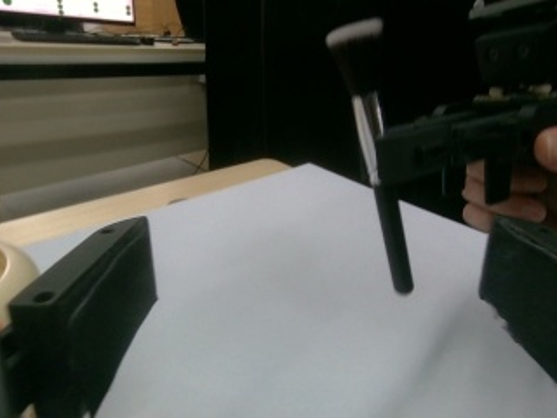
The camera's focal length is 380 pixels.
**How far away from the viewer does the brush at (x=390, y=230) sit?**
About 0.20 m

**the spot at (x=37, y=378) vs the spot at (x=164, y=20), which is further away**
The spot at (x=164, y=20)

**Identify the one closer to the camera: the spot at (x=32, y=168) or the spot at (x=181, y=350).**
The spot at (x=181, y=350)

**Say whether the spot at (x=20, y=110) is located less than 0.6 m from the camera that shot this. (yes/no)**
No

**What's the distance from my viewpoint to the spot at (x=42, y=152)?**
About 1.39 m

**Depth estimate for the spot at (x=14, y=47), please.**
About 1.17 m

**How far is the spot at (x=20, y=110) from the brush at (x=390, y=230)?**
About 1.48 m

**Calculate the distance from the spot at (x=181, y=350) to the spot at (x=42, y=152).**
About 1.40 m

